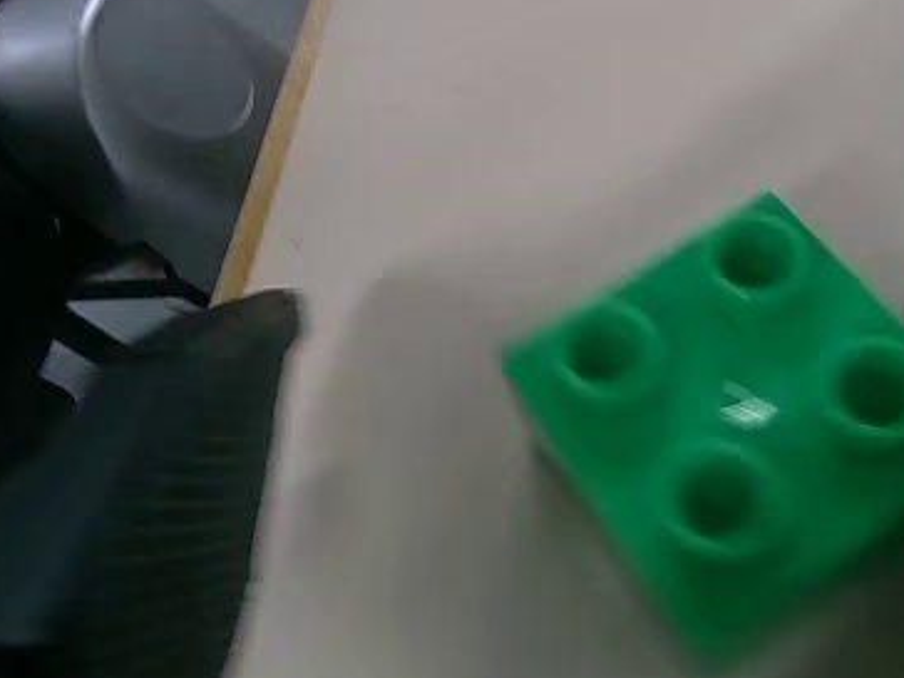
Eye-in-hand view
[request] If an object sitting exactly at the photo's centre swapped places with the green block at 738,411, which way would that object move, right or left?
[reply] right
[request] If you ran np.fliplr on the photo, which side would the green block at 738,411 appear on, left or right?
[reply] left
